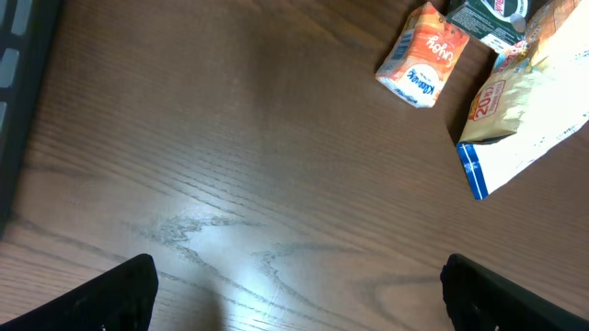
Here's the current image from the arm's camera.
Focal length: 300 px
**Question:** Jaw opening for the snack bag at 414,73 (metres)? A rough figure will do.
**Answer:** Roughly 0.05 metres.

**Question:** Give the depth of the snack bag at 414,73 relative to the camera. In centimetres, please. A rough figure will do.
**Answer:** Roughly 25 centimetres.

